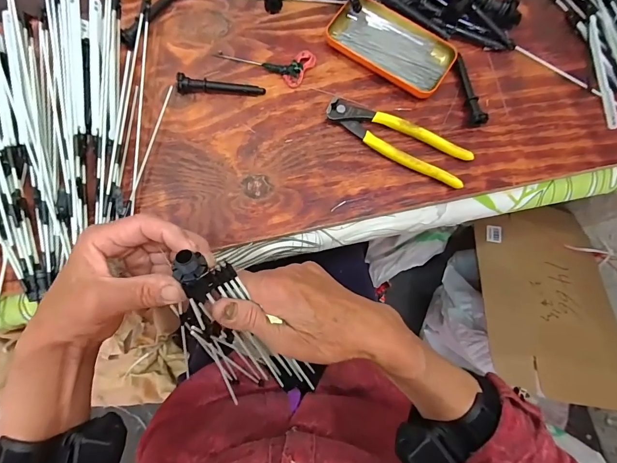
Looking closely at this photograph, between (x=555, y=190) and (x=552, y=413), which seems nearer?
(x=555, y=190)

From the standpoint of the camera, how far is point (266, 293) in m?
0.275

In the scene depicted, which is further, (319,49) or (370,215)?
(319,49)

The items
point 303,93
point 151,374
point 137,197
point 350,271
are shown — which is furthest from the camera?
point 151,374

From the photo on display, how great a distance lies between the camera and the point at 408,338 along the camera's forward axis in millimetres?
283

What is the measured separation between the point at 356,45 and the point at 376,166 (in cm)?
15.5

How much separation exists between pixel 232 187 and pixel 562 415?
120.3cm

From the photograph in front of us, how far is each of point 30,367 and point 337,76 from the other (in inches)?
15.82

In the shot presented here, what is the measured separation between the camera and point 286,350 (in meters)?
0.273

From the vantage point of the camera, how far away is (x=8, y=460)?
267mm

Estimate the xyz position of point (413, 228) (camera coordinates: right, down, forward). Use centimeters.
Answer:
(12.0, -0.4, 40.9)

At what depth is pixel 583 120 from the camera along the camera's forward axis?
16.77 inches

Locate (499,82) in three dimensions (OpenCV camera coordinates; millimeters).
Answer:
(230, -180, 427)

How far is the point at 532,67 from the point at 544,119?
7.3cm

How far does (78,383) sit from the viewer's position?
29.0cm

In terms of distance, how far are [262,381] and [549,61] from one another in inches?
22.15

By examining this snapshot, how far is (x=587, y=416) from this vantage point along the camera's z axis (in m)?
1.118

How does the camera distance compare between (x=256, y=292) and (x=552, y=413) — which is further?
(x=552, y=413)

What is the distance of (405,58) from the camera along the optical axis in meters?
0.417

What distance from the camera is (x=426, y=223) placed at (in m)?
0.407

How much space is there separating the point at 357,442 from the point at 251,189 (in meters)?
0.297

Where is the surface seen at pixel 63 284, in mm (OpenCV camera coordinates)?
(-175, 37, 255)

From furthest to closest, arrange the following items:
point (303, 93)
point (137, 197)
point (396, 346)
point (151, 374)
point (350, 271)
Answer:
point (151, 374) → point (350, 271) → point (303, 93) → point (137, 197) → point (396, 346)
